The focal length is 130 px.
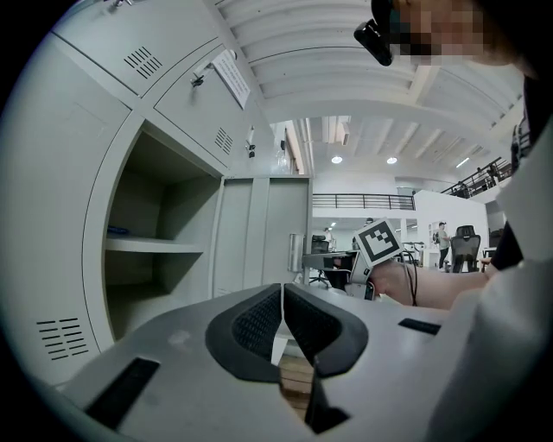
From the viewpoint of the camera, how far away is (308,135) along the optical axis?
4.316m

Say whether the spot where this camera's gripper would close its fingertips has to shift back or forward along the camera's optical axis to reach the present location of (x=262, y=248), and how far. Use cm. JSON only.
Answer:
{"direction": "forward", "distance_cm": 21.5}

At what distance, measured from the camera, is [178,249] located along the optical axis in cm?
26.6

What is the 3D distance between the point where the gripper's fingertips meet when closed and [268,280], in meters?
0.227

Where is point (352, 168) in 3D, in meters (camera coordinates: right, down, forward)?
(3.570, -2.551, 5.685)

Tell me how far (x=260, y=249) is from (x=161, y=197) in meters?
0.528

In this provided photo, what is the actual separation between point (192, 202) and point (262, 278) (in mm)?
341

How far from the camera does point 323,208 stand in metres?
6.266

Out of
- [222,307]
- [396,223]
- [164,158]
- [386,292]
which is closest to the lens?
[222,307]

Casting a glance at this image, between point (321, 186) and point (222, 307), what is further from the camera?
point (321, 186)

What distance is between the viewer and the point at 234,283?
313 millimetres

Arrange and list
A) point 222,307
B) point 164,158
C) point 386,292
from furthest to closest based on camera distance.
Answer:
point 164,158 → point 386,292 → point 222,307

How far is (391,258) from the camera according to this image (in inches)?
7.18

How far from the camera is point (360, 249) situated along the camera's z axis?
19.1 centimetres

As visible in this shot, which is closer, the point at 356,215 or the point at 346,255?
the point at 346,255

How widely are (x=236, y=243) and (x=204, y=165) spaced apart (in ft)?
0.722

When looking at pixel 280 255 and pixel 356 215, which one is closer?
pixel 280 255

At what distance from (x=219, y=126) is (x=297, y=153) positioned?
554.0 centimetres

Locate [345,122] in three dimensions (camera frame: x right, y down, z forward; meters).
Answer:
(2.260, -3.386, 3.575)

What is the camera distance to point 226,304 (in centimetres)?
6.8

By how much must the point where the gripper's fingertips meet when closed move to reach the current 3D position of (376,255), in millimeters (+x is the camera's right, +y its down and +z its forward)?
(144, 2, 64)

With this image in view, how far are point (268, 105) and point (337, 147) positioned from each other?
15.646ft

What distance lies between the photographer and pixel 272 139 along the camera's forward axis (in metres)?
0.722

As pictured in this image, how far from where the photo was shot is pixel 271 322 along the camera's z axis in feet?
0.275

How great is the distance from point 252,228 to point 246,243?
43mm

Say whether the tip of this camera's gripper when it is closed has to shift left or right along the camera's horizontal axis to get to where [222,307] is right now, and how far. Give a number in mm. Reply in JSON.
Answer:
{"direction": "left", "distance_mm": 40}

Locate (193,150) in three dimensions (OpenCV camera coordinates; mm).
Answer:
(-194, -160, 247)
